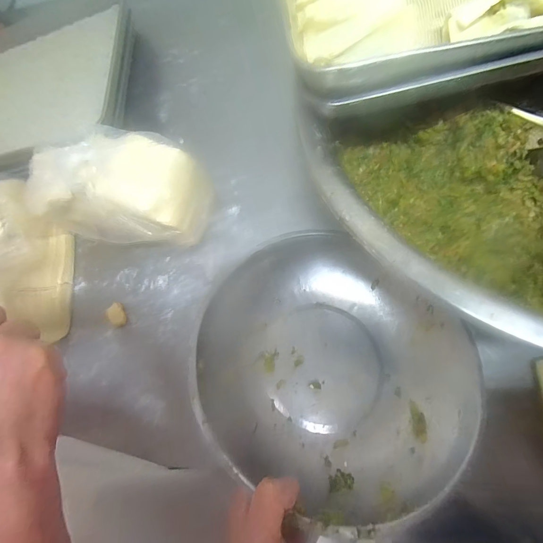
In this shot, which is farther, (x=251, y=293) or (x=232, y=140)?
(x=232, y=140)

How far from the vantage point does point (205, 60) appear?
2.080ft

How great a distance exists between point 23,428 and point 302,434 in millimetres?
210

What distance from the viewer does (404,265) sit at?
25.1 cm

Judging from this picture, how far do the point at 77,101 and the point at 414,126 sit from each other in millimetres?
599

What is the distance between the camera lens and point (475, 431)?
260 mm

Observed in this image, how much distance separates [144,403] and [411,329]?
0.362 meters

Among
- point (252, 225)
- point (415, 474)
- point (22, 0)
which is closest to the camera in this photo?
point (415, 474)

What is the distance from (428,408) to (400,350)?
0.190 ft

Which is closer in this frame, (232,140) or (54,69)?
(232,140)

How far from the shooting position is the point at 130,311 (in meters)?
0.491

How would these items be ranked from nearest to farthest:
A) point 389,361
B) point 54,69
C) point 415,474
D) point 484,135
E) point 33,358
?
point 33,358 → point 415,474 → point 389,361 → point 484,135 → point 54,69

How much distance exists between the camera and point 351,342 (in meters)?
0.337

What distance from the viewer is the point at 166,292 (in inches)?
19.13

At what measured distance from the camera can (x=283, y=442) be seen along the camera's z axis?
281 mm

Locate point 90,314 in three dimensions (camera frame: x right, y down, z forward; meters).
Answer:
(-0.287, 0.068, 0.502)

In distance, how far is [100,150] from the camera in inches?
16.40

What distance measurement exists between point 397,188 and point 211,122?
36.6 cm

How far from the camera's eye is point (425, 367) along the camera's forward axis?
1.027ft

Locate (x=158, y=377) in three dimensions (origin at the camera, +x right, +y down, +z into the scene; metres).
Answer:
(-0.160, 0.150, 0.449)

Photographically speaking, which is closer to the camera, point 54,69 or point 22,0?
point 54,69

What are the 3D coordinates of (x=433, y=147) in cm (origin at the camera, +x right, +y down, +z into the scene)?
(20.0, -15.4, 39.1)

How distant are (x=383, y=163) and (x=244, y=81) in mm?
336
